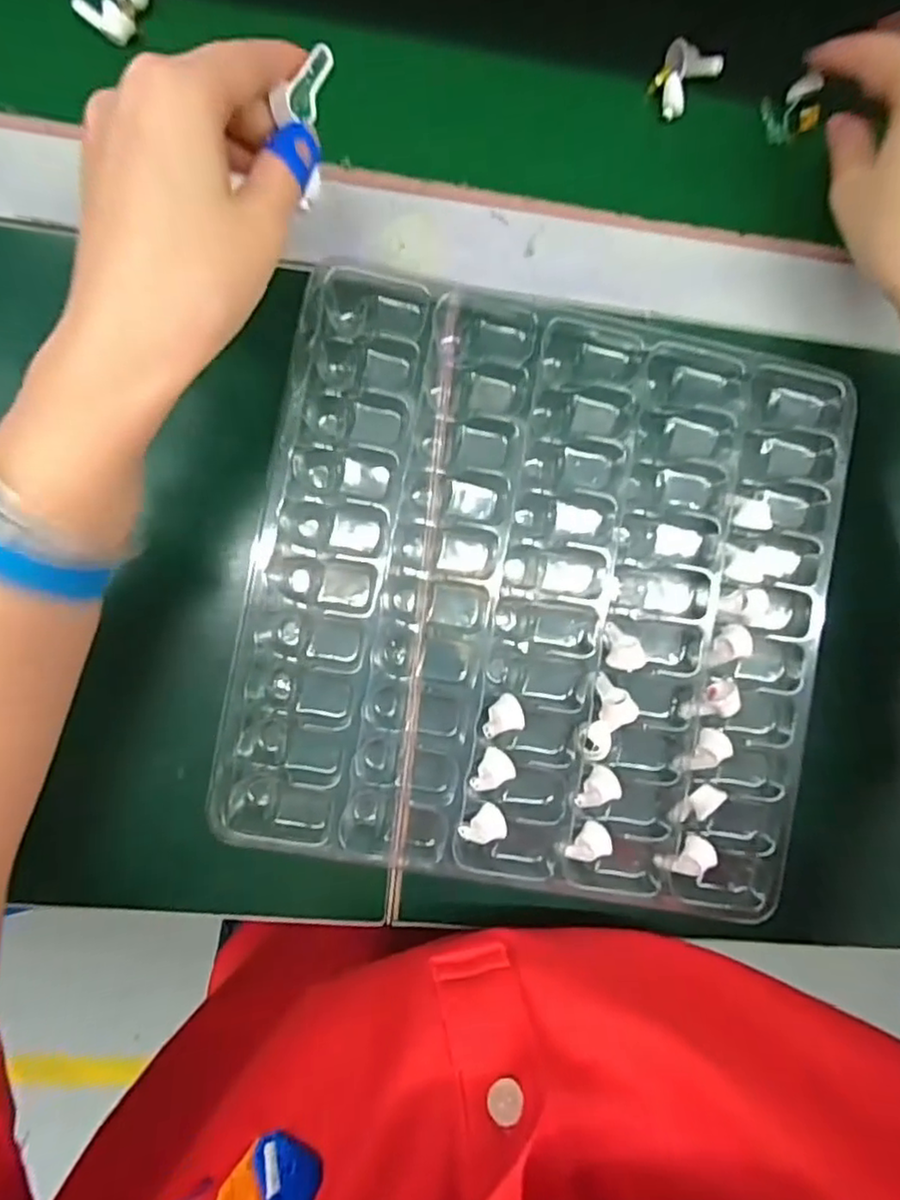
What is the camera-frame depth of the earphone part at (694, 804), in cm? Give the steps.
Edge pixels: (673, 824), (715, 786)
Actual size across the line of sight ~ 2.6 cm
Size in pixels = sqrt((715 - 673)**2 + (824 - 786)**2) = 57 px
Focal length ~ 640 px
Distance = focal length * actual size / size in pixels = 640 * 2.6 / 57 = 29.2 cm
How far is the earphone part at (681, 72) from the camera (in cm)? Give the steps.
Edge pixels: (698, 48), (663, 121)
Actual size across the line of sight ~ 4.0 cm
Size in pixels = sqrt((698 - 663)**2 + (121 - 48)**2) = 81 px
Distance = focal length * actual size / size in pixels = 640 * 4.0 / 81 = 31.6 cm
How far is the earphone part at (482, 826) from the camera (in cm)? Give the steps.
Edge pixels: (466, 841), (500, 810)
Actual size across the line of sight ~ 2.1 cm
Size in pixels = sqrt((500 - 466)**2 + (841 - 810)**2) = 46 px
Distance = focal length * actual size / size in pixels = 640 * 2.1 / 46 = 29.2 cm
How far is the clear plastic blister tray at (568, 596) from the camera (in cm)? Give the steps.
Edge pixels: (507, 297), (395, 919)
Actual size across the line of sight ~ 28.6 cm
Size in pixels = sqrt((507 - 395)**2 + (919 - 297)**2) = 632 px
Distance = focal length * actual size / size in pixels = 640 * 28.6 / 632 = 29.0 cm
